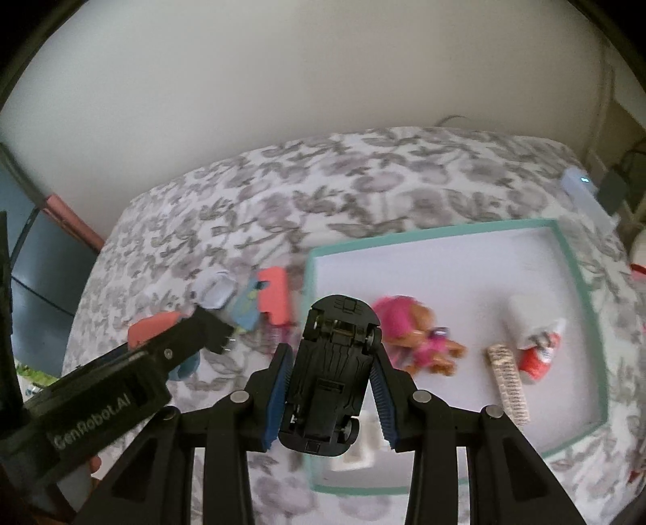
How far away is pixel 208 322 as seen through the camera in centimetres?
26.0

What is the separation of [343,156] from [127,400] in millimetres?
403

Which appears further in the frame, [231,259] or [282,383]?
[231,259]

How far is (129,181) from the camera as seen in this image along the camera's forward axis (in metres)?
0.601

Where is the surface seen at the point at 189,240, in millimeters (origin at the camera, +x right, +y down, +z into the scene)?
(-246, -78, 388)

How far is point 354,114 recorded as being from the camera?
39.1 centimetres

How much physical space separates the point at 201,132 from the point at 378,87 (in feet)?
1.344

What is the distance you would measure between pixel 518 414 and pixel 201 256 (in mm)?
442

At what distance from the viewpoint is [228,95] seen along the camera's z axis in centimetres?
37.3

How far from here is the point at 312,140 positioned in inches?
16.28

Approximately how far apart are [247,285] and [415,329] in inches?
7.64

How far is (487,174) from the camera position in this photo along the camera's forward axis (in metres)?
0.271

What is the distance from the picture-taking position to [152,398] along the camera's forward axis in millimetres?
64

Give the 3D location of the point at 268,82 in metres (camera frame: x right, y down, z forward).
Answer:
(-0.112, -0.385, 0.349)

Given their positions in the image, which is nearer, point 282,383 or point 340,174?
point 282,383

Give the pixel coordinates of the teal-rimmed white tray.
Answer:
[577, 278]

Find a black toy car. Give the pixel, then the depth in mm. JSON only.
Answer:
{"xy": [332, 373], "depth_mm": 100}

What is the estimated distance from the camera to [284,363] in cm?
10.0

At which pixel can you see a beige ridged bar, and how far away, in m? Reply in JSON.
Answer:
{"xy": [508, 382], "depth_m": 0.154}
